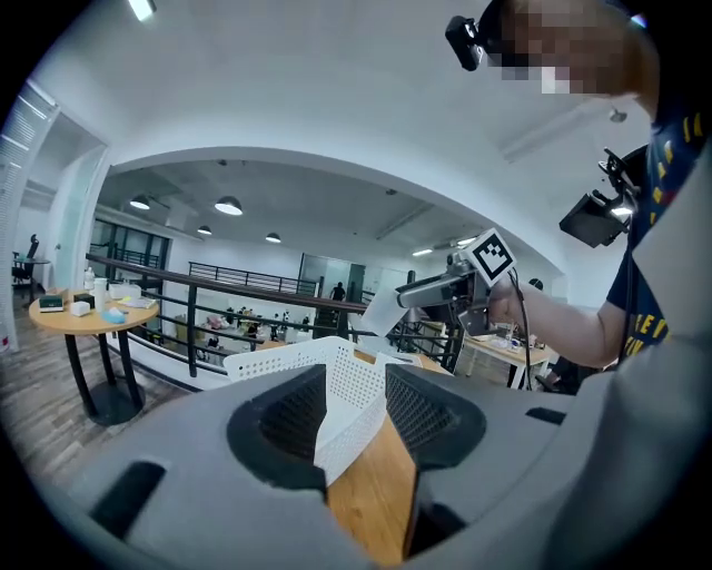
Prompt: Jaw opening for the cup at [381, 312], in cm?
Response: Approximately 5.5 cm.

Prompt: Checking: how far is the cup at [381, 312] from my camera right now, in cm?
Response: Roughly 26.9 cm from the viewpoint.

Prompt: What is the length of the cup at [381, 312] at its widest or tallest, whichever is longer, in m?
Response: Probably 0.080 m.

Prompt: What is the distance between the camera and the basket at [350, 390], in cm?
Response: Roughly 46.0 cm from the viewpoint.

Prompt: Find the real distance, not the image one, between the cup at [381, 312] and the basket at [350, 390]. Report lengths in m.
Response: I'd say 0.342 m.

